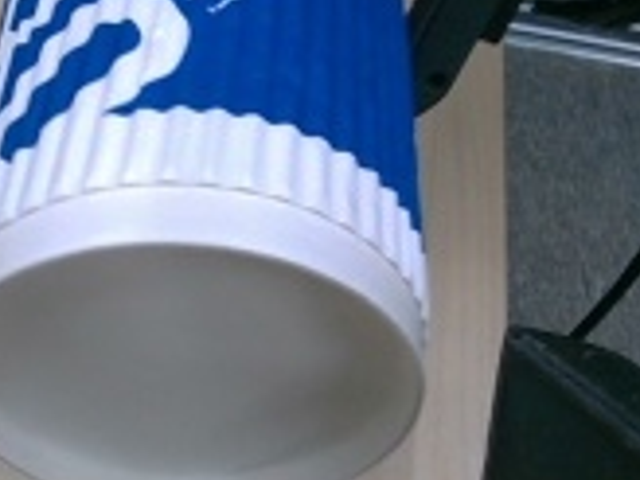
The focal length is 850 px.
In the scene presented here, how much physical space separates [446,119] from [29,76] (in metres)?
0.21

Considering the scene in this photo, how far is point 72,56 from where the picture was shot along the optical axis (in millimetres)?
97

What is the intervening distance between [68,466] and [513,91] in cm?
117.3

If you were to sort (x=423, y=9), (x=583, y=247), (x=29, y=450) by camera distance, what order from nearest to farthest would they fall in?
1. (x=29, y=450)
2. (x=423, y=9)
3. (x=583, y=247)

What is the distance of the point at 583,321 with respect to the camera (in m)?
1.03

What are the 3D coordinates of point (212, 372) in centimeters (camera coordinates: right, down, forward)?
(-1.3, 1.6, 9.9)

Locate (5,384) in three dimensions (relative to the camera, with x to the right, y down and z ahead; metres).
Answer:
(-0.038, 0.017, 0.097)

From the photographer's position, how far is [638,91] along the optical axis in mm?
1287

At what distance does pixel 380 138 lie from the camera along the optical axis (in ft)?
0.34

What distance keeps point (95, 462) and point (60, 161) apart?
0.05 metres

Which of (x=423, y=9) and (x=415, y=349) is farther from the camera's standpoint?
(x=423, y=9)

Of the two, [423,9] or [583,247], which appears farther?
[583,247]

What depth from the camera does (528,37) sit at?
1284mm

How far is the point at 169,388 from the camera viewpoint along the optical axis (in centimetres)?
10.2

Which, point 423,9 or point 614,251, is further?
point 614,251

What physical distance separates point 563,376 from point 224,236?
34 millimetres

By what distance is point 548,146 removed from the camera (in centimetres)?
119.5

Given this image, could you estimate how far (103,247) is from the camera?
0.264 feet

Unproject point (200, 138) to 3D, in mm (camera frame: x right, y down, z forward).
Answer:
(-12, -10, 88)

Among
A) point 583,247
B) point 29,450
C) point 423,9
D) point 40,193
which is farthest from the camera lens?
point 583,247

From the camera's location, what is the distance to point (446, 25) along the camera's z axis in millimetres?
149

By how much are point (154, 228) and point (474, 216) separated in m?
0.21
